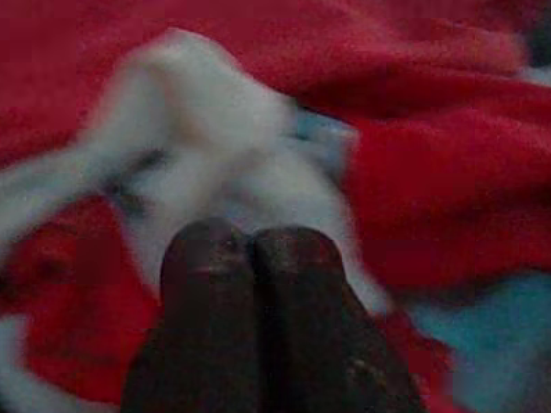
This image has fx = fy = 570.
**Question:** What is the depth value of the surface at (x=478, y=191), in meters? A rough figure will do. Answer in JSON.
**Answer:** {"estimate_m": 0.15}

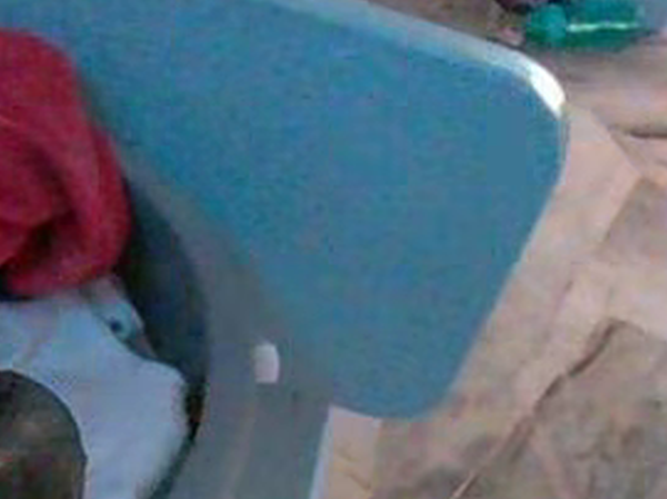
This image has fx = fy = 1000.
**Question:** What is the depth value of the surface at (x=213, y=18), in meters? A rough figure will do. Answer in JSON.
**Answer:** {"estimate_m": 0.42}

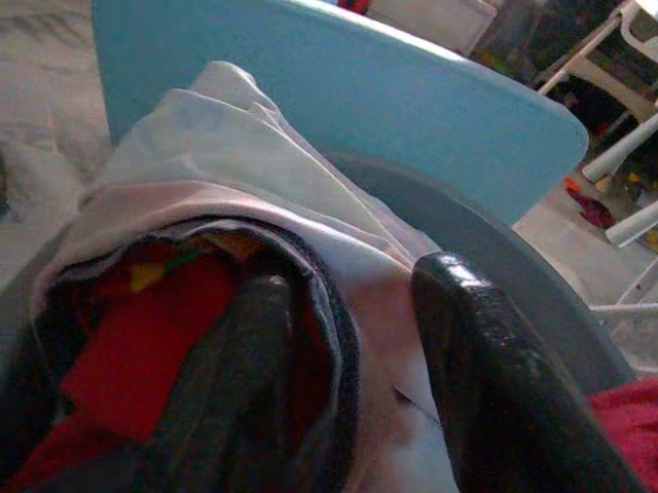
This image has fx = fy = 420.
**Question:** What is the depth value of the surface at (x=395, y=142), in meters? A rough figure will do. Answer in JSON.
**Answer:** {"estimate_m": 0.32}

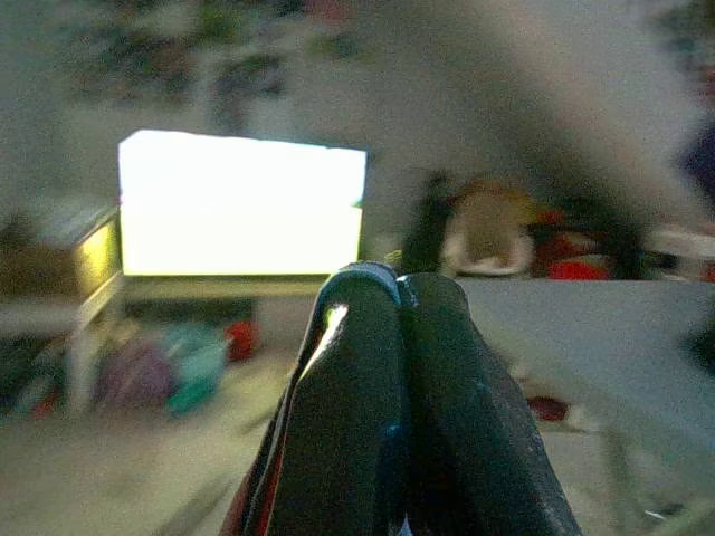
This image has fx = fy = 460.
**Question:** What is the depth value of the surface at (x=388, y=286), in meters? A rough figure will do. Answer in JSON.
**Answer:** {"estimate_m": 0.08}

